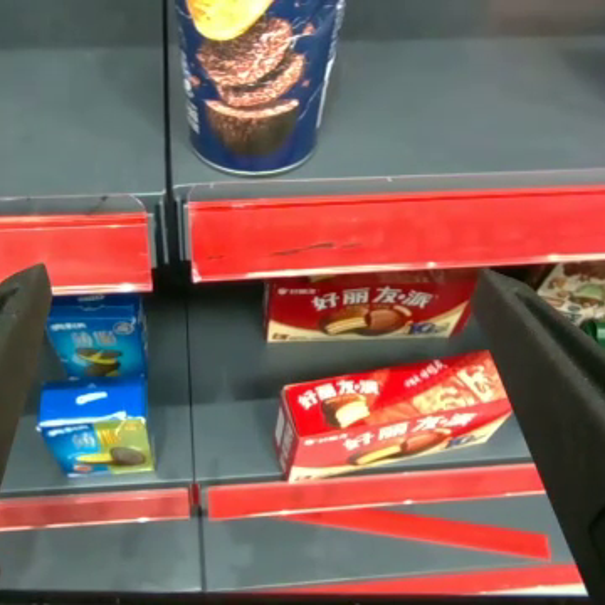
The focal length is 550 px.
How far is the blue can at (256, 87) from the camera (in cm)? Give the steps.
True size: about 6.2 cm
Edge pixels: (185, 87), (325, 87)
Apparent size = 325 - 185 = 140 px
Depth = focal length * true size / apparent size = 550 * 6.2 / 140 = 24.4 cm
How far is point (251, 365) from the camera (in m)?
0.67
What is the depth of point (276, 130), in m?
0.25
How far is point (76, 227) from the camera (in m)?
0.26
